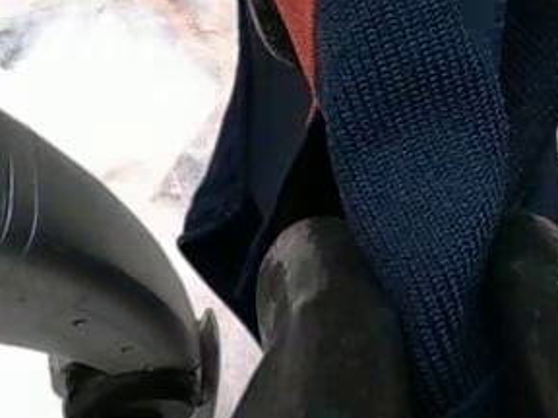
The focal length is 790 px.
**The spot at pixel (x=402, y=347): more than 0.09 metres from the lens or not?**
No

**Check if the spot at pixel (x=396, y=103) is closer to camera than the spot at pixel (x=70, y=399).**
Yes

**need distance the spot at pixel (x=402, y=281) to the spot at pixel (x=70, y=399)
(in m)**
0.389

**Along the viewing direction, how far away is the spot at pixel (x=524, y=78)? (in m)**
0.088

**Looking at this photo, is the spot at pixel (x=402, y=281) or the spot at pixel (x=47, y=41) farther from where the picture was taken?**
spot at pixel (x=47, y=41)

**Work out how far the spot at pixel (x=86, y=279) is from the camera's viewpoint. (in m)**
0.325

